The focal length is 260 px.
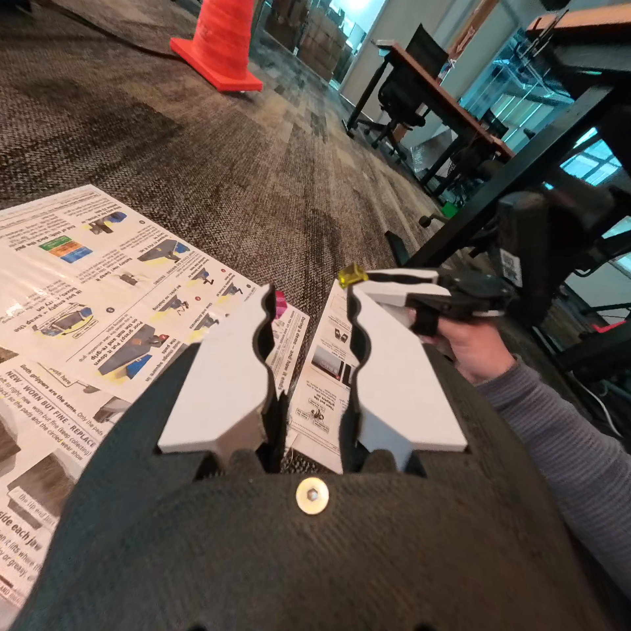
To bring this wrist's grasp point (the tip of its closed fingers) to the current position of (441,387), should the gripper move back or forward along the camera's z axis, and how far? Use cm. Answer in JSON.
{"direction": "back", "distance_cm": 7.5}

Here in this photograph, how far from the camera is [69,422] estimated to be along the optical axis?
249 mm

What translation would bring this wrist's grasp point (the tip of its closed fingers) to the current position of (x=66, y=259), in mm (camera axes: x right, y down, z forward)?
(-322, -58, 190)

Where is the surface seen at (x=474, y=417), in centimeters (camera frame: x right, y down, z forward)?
(4.1, 2.7, 6.9)

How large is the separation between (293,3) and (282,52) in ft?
4.466

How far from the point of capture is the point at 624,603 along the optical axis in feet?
1.069

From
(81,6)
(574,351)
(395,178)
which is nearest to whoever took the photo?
(81,6)

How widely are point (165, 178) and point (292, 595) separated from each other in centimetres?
68.8

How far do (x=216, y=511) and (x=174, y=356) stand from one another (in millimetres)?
334

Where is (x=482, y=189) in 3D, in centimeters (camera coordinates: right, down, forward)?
(46.9, -35.3, 74.2)

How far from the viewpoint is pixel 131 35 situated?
0.984 m

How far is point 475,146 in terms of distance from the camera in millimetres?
2575

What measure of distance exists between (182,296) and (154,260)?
3.02 inches

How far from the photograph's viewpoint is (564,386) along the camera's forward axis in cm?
118.5

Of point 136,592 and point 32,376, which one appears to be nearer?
point 136,592

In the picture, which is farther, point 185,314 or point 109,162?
point 109,162

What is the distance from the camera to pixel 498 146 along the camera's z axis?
236.8 cm

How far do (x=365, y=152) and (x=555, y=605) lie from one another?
2.737m

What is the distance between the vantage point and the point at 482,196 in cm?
73.7

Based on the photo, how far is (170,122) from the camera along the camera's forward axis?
2.368 ft

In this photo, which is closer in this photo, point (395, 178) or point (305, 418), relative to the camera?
point (305, 418)

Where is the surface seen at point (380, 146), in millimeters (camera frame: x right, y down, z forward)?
(807, -2114, 3309)

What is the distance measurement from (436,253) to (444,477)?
0.872 metres

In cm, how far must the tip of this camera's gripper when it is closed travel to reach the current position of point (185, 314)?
30.0

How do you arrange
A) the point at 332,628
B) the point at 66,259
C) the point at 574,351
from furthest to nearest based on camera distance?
1. the point at 574,351
2. the point at 66,259
3. the point at 332,628

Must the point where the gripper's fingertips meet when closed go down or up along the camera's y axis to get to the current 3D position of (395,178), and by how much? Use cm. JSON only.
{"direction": "up", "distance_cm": 117.2}

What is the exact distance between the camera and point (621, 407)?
4.786 ft
